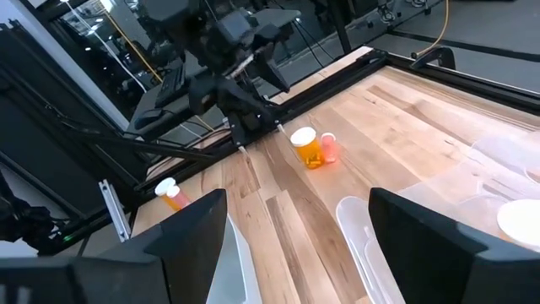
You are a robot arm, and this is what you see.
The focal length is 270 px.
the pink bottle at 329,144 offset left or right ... 87 millimeters to the right.
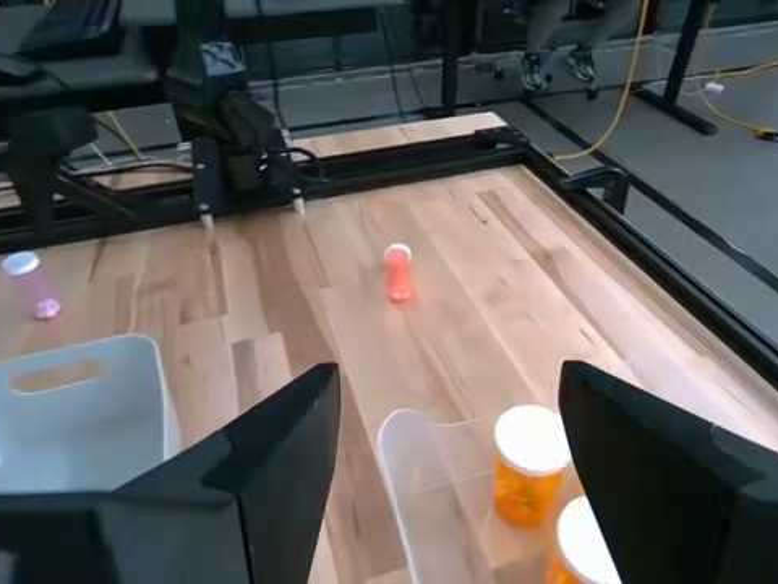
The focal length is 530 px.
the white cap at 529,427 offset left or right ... 59 millimeters to the right.
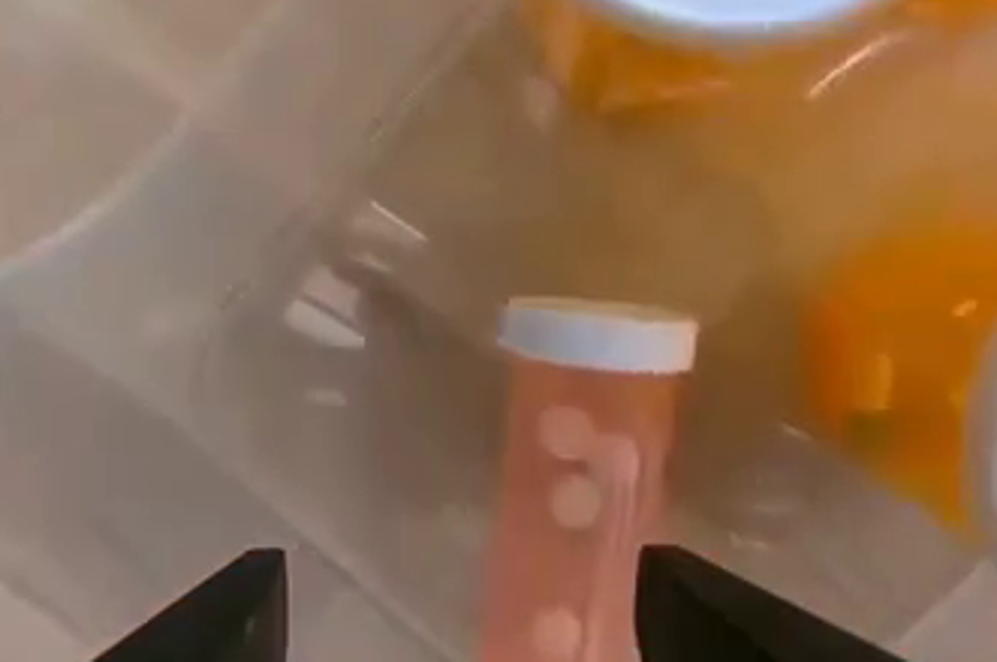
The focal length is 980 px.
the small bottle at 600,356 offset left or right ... 19 millimeters to the right.
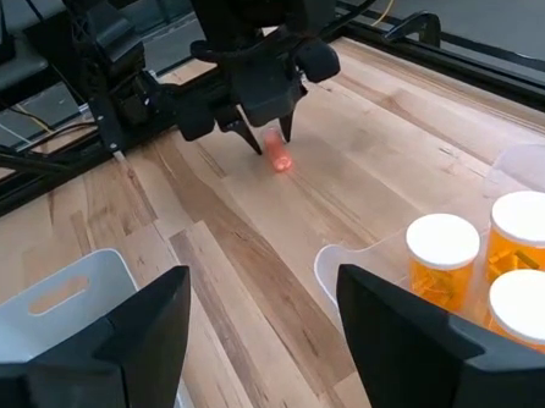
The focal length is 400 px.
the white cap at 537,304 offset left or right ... 129 millimeters to the right.
